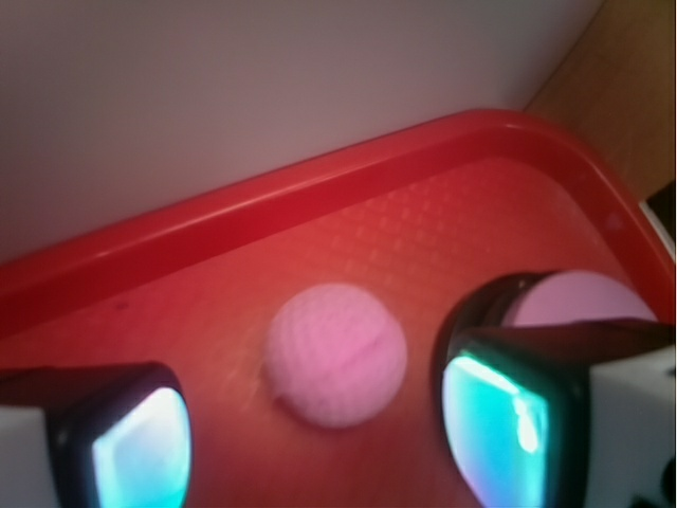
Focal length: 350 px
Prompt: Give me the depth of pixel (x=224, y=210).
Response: Around 0.134 meters.

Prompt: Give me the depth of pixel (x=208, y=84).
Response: Around 0.103 meters.

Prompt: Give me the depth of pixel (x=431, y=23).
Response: Around 0.120 meters.

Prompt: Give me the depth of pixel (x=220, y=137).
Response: Around 0.120 meters.

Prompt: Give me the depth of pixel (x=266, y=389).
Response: Around 0.122 meters.

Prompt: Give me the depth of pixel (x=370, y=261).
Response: Around 0.145 meters.

